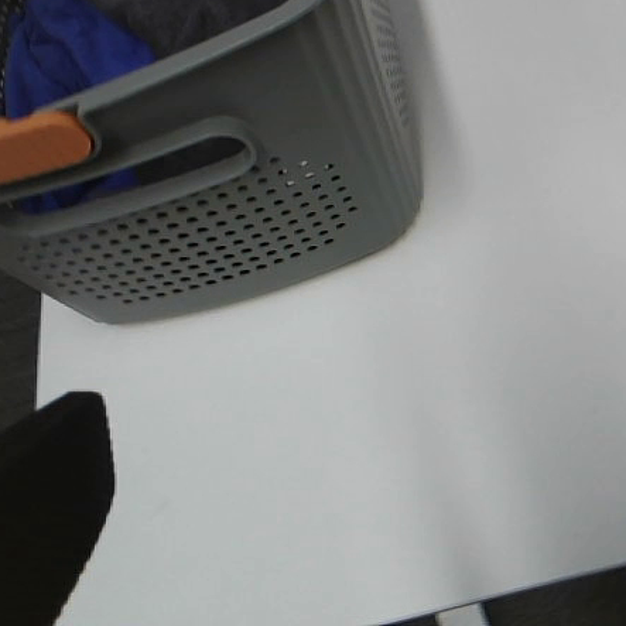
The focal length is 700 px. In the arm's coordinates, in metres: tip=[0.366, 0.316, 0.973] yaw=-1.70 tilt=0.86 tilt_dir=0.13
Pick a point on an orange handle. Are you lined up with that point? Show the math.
Orange handle: pixel (2, 151)
Spot straight below the gripper: (519, 547)
Error right in the image ≈ -0.168 m
Error up in the image ≈ 0.128 m
Image right, in the arm's axes = (cos(yaw), sin(yaw)) = (cos(-1.70), sin(-1.70)) = (-0.129, -0.992)
Image up, in the arm's axes = (-sin(yaw), cos(yaw)) = (0.992, -0.129)
Move = error right × image right + error up × image up = -0.168 × (-0.129, -0.992) + 0.128 × (0.992, -0.129) = (0.149, 0.150) m
Goal = tip + move = (0.366, 0.316) + (0.149, 0.150) = (0.515, 0.466) m
Distance to move = √(0.149² + 0.150²) = 0.211 m
Lined up (within 0.02 m)? 0.211 ≥ 0.02, so no
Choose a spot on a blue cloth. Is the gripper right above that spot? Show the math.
Blue cloth: pixel (68, 47)
Spot straight below the gripper: (519, 547)
Error right in the image ≈ -0.244 m
Error up in the image ≈ 0.281 m
Image right, in the arm's axes = (cos(yaw), sin(yaw)) = (cos(-1.70), sin(-1.70)) = (-0.129, -0.992)
Image up, in the arm's axes = (-sin(yaw), cos(yaw)) = (0.992, -0.129)
Move = error right × image right + error up × image up = -0.244 × (-0.129, -0.992) + 0.281 × (0.992, -0.129) = (0.310, 0.206) m
Goal = tip + move = (0.366, 0.316) + (0.310, 0.206) = (0.676, 0.522) m
Distance to move = √(0.310² + 0.206²) = 0.372 m
Lined up (within 0.02 m)? 0.372 ≥ 0.02, so no
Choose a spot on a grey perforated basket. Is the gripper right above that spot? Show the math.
Grey perforated basket: pixel (320, 188)
Spot straight below the gripper: (519, 547)
Error right in the image ≈ -0.078 m
Error up in the image ≈ 0.160 m
Image right, in the arm's axes = (cos(yaw), sin(yaw)) = (cos(-1.70), sin(-1.70)) = (-0.129, -0.992)
Image up, in the arm's axes = (-sin(yaw), cos(yaw)) = (0.992, -0.129)
Move = error right × image right + error up × image up = -0.078 × (-0.129, -0.992) + 0.160 × (0.992, -0.129) = (0.169, 0.057) m
Goal = tip + move = (0.366, 0.316) + (0.169, 0.057) = (0.535, 0.373) m
Distance to move = √(0.169² + 0.057²) = 0.178 m
Lined up (within 0.02 m)? 0.178 ≥ 0.02, so no
